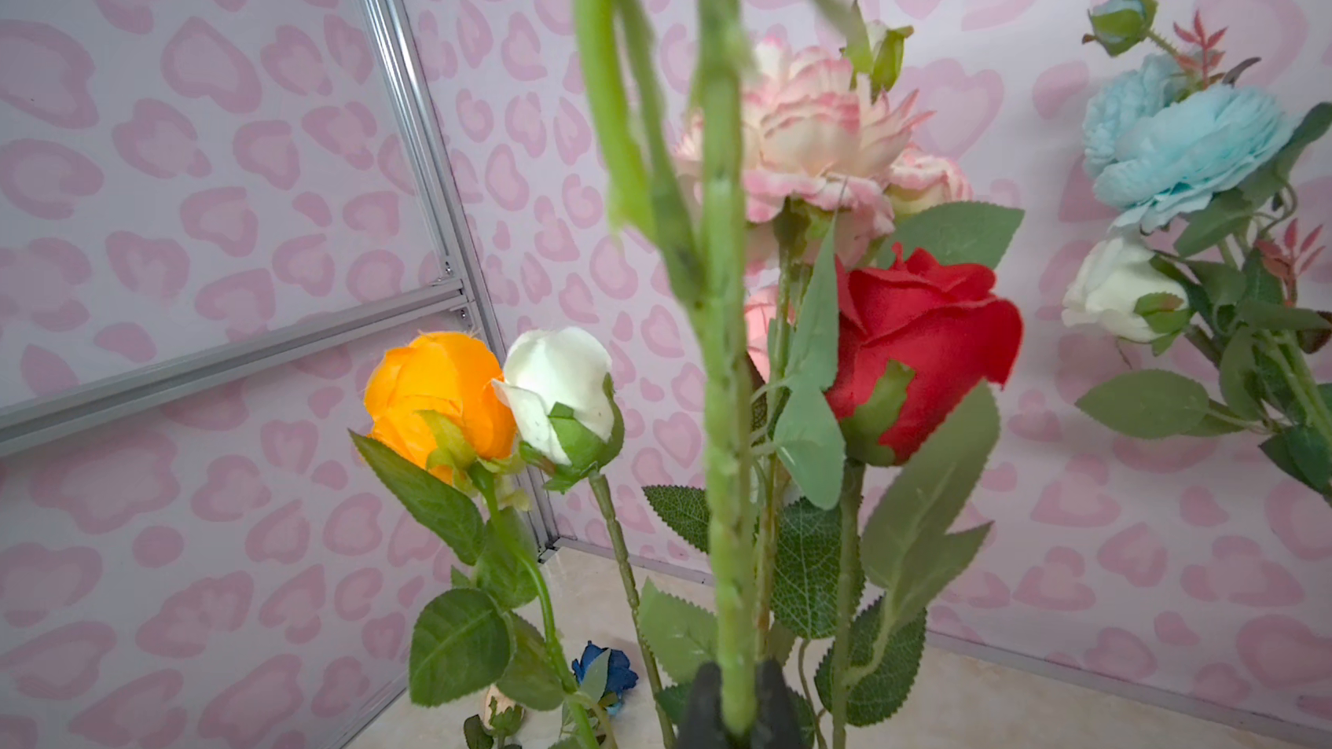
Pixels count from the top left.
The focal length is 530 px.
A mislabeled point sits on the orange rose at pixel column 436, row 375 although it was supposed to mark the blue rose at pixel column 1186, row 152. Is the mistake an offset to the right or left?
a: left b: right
a
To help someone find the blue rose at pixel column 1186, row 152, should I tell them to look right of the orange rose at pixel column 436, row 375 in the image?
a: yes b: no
a
